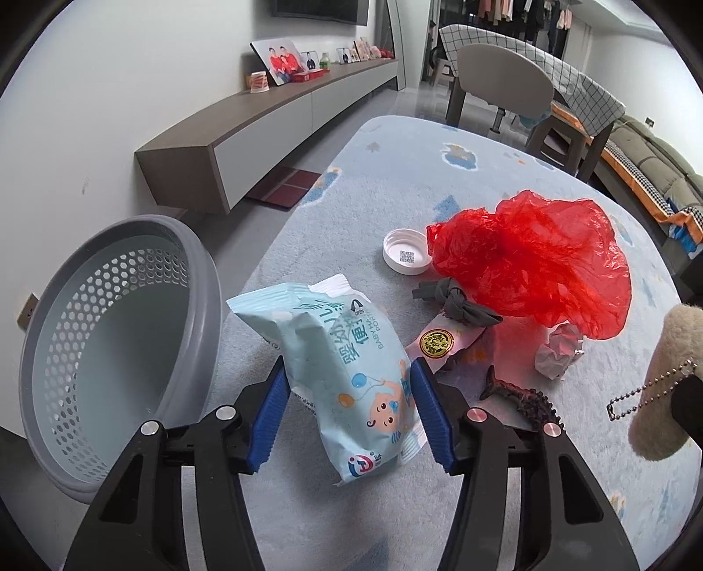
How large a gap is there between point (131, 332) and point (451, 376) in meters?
0.378

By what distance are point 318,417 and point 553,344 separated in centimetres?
15.1

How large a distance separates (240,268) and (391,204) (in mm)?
625

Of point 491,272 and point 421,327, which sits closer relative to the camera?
point 491,272

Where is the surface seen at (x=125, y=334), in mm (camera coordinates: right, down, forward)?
(-304, 54, 262)

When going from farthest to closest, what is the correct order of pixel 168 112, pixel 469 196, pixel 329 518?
1. pixel 168 112
2. pixel 469 196
3. pixel 329 518

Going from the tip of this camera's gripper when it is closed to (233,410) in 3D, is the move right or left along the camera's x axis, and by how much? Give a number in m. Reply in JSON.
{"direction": "left", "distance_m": 0.038}

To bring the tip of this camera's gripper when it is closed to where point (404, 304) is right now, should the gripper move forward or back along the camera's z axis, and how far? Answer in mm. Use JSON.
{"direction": "forward", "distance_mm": 52}

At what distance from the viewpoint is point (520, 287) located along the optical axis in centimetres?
13.6

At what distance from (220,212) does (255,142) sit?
21.3 centimetres

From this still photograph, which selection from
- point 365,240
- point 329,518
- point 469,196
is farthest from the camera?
point 469,196

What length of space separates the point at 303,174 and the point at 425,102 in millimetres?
1937

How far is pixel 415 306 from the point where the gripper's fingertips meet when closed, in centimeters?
7.2

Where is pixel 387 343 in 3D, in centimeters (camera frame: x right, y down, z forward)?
(1.5, 2.1, 11.4)

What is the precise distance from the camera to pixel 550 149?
1.150 m

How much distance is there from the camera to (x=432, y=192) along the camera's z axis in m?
0.265

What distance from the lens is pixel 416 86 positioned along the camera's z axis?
8.268 feet

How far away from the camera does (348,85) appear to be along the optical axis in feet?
3.475

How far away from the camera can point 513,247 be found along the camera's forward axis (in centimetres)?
13.1

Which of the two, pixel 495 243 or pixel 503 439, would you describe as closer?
pixel 503 439

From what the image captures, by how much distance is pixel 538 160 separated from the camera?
38.6cm

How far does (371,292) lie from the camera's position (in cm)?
18.6

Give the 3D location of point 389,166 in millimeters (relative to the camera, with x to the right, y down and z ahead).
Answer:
(44, -150, 290)

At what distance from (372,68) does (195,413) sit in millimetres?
1969

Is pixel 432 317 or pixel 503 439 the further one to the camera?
pixel 432 317

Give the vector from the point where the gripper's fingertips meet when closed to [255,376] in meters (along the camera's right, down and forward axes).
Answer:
(-0.057, 0.014, 0.016)

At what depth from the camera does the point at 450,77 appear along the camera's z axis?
8.591 ft
